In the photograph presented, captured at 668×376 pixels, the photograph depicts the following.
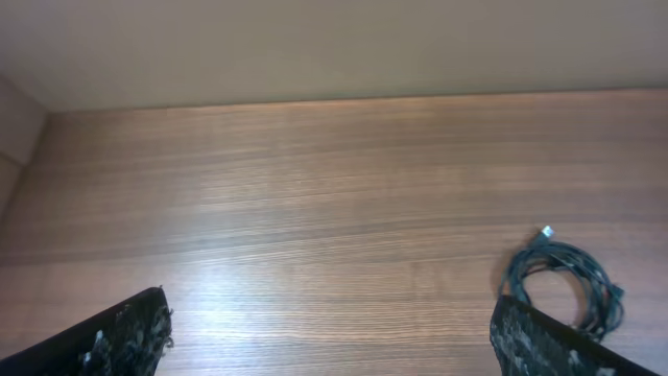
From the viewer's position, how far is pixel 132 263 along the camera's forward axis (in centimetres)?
48.5

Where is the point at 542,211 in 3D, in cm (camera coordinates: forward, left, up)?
(47.7, -29.5, -3.2)

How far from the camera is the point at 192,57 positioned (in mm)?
507

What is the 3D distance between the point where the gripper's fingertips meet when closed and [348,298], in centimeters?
36.7

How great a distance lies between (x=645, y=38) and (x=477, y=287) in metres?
0.437

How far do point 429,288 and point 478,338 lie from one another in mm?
81

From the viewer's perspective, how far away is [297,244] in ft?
1.576

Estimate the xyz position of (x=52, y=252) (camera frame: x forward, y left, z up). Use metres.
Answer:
(0.500, 0.421, -0.095)

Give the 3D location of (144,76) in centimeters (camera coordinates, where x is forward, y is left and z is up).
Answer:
(54.1, 30.6, 18.1)

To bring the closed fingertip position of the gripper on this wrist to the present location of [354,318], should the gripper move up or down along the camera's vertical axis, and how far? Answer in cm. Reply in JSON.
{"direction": "down", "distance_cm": 13.2}

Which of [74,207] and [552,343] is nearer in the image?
[552,343]

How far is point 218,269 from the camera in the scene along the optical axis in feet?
1.550

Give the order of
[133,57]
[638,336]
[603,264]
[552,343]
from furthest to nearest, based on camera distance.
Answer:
1. [133,57]
2. [603,264]
3. [638,336]
4. [552,343]

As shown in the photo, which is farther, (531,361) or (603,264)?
(603,264)

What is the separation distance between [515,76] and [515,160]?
0.485ft

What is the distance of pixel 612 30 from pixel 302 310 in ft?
1.896

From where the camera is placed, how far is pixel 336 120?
566 mm

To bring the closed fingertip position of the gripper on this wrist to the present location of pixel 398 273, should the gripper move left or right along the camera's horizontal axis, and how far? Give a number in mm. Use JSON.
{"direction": "right", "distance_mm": 86}

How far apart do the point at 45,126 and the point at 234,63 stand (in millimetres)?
382

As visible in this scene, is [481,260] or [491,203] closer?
[481,260]

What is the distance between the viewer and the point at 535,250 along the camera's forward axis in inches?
17.18

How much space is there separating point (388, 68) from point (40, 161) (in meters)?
0.608

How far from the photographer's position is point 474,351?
40.9 centimetres

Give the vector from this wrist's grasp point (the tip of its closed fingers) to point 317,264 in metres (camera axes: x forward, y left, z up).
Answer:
(0.372, 0.022, -0.071)

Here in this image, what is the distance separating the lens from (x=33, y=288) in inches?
18.83

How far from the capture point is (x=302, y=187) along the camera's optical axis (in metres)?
0.518

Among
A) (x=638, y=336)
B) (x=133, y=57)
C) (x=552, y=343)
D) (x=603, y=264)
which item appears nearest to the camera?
(x=552, y=343)
